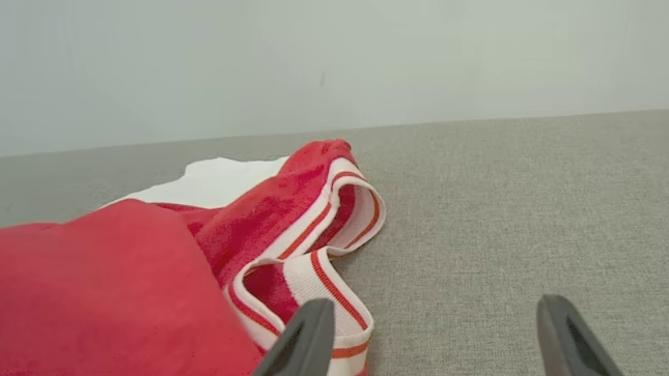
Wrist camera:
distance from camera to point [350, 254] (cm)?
28.5
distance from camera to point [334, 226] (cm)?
27.7
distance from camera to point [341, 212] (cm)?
27.7
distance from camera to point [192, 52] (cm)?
68.9
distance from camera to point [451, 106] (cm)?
64.7
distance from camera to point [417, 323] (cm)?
22.8
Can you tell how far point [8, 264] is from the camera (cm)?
22.1
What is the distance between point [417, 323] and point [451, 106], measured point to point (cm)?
46.3
